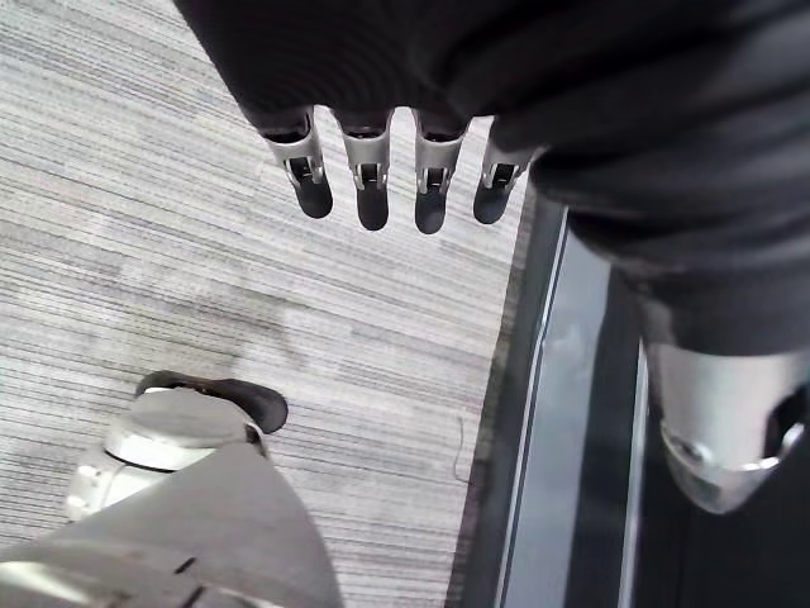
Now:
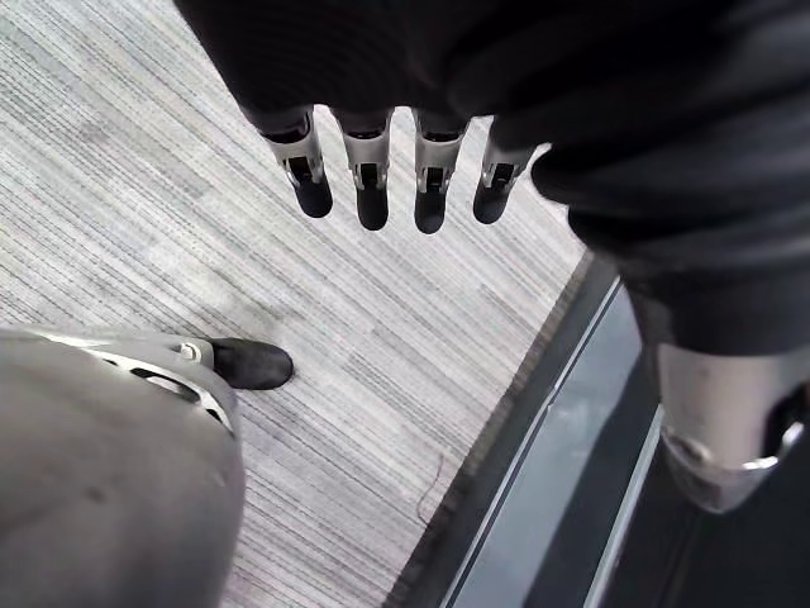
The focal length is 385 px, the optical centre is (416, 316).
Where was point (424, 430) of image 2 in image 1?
[435, 402]
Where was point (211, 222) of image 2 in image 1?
[140, 289]
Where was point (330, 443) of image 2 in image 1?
[353, 451]
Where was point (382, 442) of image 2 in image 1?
[401, 430]
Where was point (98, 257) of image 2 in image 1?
[42, 373]
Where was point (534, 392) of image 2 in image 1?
[525, 327]
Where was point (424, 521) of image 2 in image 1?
[464, 480]
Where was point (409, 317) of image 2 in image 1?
[381, 303]
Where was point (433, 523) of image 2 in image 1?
[473, 479]
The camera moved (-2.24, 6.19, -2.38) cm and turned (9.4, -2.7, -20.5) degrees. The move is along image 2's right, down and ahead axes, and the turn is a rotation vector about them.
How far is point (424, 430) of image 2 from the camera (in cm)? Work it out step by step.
Same point in image 1: (435, 402)
Lens distortion: small
With the camera's turn undone = (435, 402) rotated by (-9.4, 2.7, 20.5) degrees = (410, 475)
Disparity in y = 475 - 430 = 45 px
Pixels from centre = 475 - 316 = 159 px
Depth = (focal length * move down - pixels from centre * move ahead) / disparity = (385 * 6.19 - 159 * (-2.38)) / 45 = (2383.15 - (-378.42)) / 45 = 2761.57 / 45 = 61.4 cm
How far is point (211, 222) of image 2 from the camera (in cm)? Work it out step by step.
Same point in image 1: (140, 289)
Lens distortion: small
With the camera's turn undone = (140, 289) rotated by (-9.4, 2.7, 20.5) degrees = (185, 263)
Disparity in y = 263 - 222 = 41 px
Pixels from centre = 263 - 316 = -53 px
Depth = (focal length * move down - pixels from centre * move ahead) / disparity = (385 * 6.19 - (-53) * (-2.38)) / 41 = (2383.15 - 126.14) / 41 = 2257.01 / 41 = 55.0 cm
